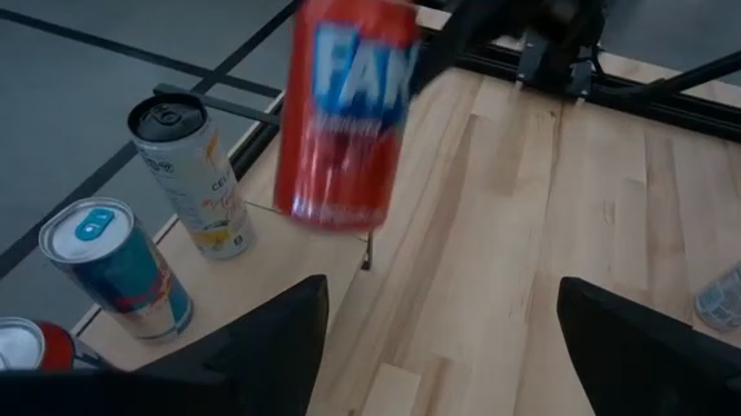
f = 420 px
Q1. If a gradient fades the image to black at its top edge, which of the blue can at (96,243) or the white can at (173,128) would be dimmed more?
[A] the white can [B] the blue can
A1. A

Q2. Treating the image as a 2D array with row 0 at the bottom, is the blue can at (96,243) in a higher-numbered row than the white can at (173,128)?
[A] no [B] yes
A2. A

